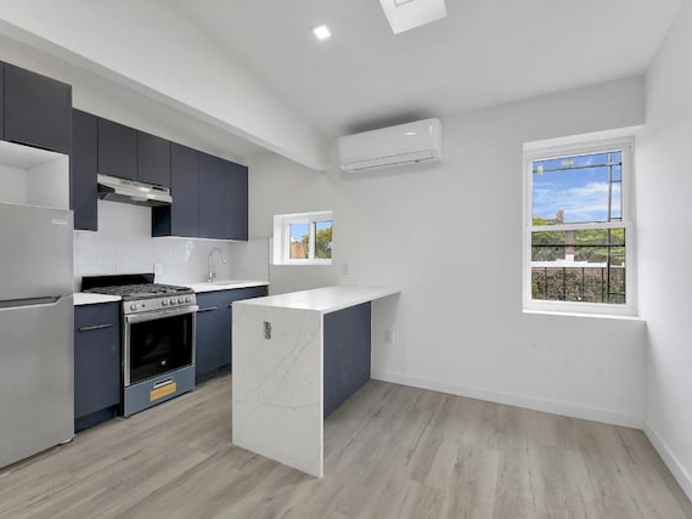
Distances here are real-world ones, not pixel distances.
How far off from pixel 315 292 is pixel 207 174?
6.05ft

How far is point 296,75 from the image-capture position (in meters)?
2.41

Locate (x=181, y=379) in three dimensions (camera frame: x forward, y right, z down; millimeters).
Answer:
(2798, -1399, 1024)

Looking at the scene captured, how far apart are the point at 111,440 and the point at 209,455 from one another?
70cm

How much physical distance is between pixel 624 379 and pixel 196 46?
3.57 metres

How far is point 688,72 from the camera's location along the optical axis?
1653 millimetres

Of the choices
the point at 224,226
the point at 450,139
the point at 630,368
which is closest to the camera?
the point at 630,368

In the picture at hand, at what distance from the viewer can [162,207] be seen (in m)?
3.18

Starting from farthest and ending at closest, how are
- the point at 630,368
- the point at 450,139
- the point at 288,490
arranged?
1. the point at 450,139
2. the point at 630,368
3. the point at 288,490

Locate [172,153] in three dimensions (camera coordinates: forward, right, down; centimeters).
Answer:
(309, -164, -99)

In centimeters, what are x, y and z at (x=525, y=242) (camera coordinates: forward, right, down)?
(276, 149, -14)

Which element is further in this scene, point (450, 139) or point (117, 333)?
point (450, 139)

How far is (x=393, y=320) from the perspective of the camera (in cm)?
315

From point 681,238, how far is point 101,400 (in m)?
3.66

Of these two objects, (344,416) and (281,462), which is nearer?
(281,462)

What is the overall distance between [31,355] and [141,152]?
175 centimetres

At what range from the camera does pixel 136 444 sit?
6.79 ft

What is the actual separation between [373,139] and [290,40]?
1.08m

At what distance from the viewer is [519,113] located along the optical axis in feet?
8.69

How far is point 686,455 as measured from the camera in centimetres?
168

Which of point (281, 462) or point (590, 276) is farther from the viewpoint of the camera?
point (590, 276)

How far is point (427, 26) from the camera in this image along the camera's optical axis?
1892 mm

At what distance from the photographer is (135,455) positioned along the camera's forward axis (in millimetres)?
1954
